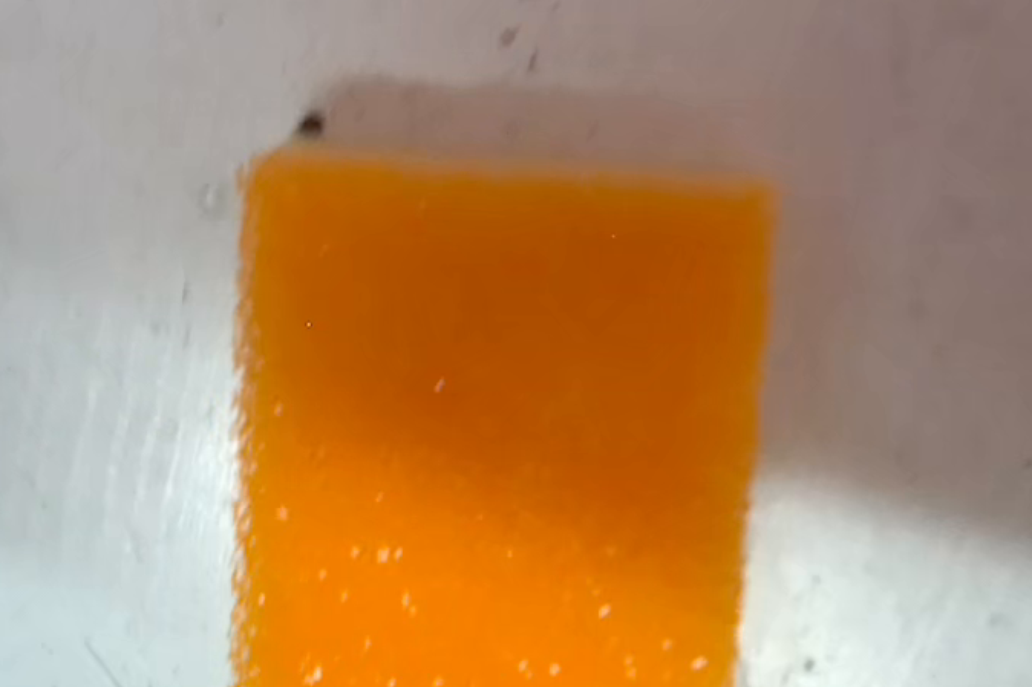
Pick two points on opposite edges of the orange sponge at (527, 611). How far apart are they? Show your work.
True span ≈ 6.9 cm
Edge pixels: (237, 587), (737, 629)
Apparent span = √((737 − 237)² + (629 − 587)²) = 502 px
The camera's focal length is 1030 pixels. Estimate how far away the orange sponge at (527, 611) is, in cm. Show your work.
Depth = focal length × true span ÷ apparent span = 1030 × 6.9 ÷ 502 = 14.2 cm
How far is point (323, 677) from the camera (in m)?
0.148
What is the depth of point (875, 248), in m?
0.136
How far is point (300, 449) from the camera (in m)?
0.144
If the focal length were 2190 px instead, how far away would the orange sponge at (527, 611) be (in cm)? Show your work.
Depth = focal length × true span ÷ apparent span = 2190 × 6.9 ÷ 502 = 30.1 cm
